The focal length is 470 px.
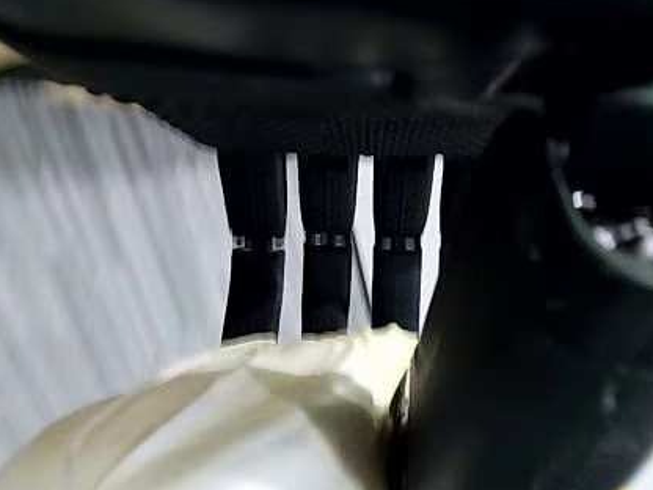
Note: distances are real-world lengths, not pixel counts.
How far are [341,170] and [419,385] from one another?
88 millimetres

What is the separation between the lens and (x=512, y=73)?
5.1 centimetres

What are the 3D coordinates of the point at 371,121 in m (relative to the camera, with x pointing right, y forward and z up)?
(0.007, 0.069, 0.017)

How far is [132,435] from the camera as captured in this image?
0.08 metres

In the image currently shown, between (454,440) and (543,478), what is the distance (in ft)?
0.04

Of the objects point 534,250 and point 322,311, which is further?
point 322,311

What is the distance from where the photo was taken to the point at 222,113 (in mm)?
73

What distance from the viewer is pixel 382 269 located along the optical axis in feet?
0.49

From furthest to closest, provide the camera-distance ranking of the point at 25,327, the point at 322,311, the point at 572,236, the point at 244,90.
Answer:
the point at 25,327, the point at 322,311, the point at 244,90, the point at 572,236

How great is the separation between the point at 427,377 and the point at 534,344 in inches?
0.72

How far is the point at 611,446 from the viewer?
0.155 feet

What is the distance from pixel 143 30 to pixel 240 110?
0.064 feet

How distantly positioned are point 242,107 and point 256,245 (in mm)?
84

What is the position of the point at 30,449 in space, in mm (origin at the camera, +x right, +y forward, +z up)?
(-49, 81, -34)

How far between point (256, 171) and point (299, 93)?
0.08 meters

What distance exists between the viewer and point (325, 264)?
15.5cm

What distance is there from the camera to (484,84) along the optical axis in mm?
53

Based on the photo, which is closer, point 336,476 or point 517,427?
point 517,427

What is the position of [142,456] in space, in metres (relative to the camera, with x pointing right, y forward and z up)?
(-0.028, 0.074, -0.033)

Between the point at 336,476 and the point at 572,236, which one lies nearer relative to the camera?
the point at 572,236

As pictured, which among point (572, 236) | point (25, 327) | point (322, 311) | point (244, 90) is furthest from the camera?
point (25, 327)

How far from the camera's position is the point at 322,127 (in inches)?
2.94

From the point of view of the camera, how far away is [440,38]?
49 millimetres
